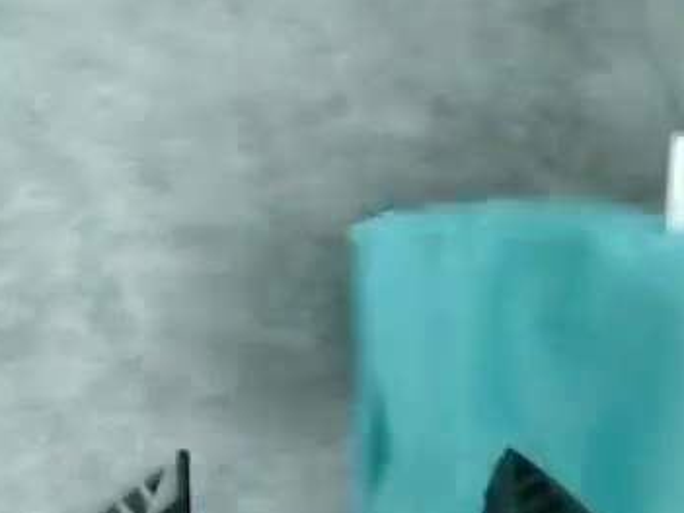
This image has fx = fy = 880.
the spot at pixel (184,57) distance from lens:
5.9 inches
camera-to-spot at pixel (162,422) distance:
5.9 inches
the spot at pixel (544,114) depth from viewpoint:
5.9 inches
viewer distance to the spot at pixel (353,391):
6.0 inches
